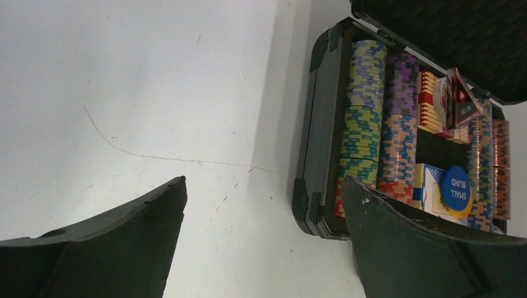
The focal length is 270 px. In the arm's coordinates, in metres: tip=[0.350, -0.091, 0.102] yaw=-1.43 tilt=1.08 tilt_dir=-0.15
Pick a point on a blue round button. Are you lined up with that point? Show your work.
Blue round button: pixel (456, 181)
Spot straight below the gripper: (212, 184)
Error right in the picture ≈ 0.249 m
Error up in the picture ≈ 0.002 m
Picture right, in the arm's axes = (cos(yaw), sin(yaw)) = (cos(-1.43), sin(-1.43)) = (0.140, -0.990)
Picture up, in the arm's axes = (-sin(yaw), cos(yaw)) = (0.990, 0.140)
Move = error right × picture right + error up × picture up = 0.249 × (0.140, -0.990) + 0.002 × (0.990, 0.140) = (0.037, -0.246) m
New position = tip + move = (0.350, -0.091) + (0.037, -0.246) = (0.387, -0.337) m
Length of the move = √(0.037² + (-0.246)²) = 0.249 m
Lined up (within 0.02 m)? 0.249 ≥ 0.02, so no
